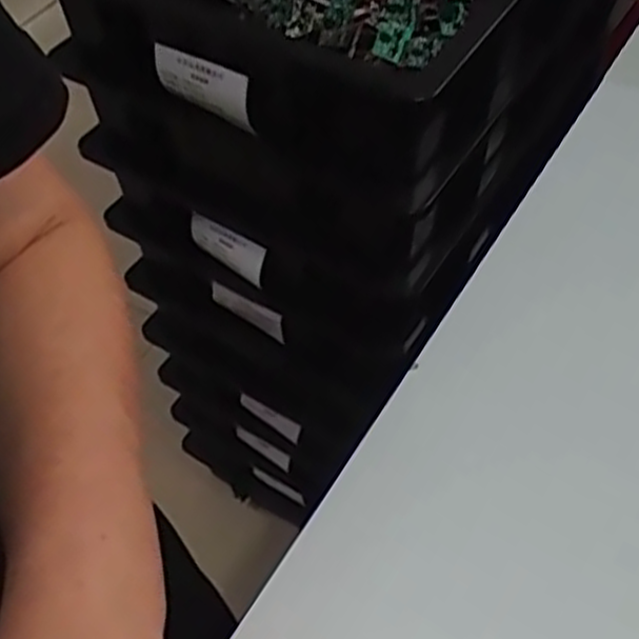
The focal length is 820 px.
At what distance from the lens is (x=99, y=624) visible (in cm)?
20.6

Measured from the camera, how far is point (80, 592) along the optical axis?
21.3 centimetres

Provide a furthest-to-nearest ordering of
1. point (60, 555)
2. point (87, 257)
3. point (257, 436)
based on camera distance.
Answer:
point (257, 436), point (87, 257), point (60, 555)

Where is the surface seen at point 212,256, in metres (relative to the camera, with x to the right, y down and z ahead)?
(-0.089, -0.053, 0.685)

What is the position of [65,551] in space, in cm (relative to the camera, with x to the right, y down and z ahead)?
(-6.8, 6.2, 22.4)

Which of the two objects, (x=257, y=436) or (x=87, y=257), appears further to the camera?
(x=257, y=436)

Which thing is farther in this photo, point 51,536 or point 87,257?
point 87,257

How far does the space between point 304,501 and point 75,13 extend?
60.2 centimetres

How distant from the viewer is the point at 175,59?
517mm

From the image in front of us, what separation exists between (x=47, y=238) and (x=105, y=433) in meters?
0.102

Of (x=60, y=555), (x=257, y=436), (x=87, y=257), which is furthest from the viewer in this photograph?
(x=257, y=436)

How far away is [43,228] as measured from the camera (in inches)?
13.26

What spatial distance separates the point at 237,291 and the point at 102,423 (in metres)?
0.422

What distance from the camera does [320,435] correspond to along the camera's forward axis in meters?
0.803

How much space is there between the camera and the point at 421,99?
1.432 feet

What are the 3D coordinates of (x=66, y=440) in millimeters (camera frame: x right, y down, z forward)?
(-79, 38, 262)

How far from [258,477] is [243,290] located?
36.2 cm

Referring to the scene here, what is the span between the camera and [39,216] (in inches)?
13.18

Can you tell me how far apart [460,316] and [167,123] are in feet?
0.892

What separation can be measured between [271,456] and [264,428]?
5.2 cm

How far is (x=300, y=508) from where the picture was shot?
3.314 ft

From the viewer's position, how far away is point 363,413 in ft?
2.334

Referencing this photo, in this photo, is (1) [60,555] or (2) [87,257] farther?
(2) [87,257]
